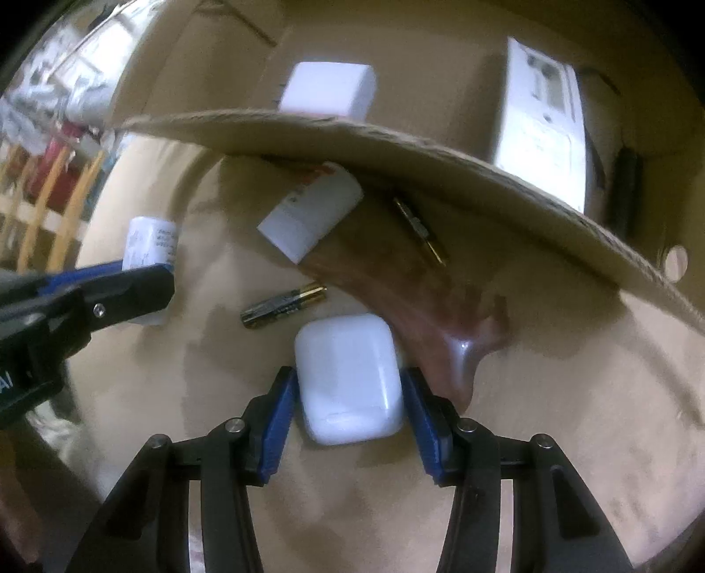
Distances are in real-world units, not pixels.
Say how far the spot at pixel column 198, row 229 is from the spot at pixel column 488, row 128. About 0.175 metres.
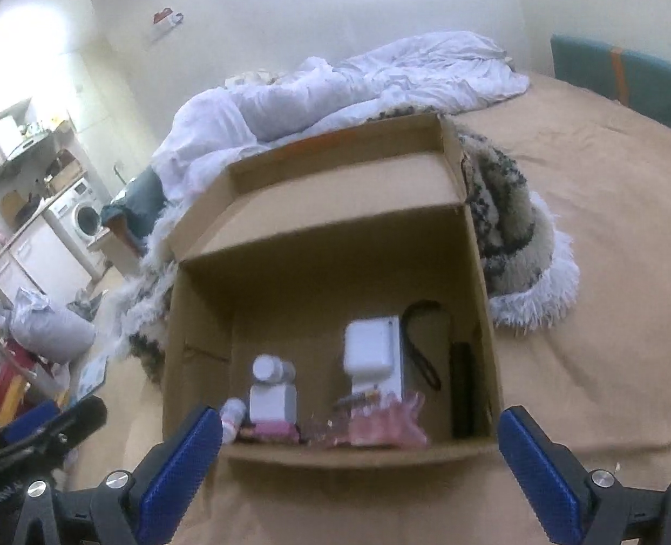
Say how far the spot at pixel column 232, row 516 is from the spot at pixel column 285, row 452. About 0.112 metres.
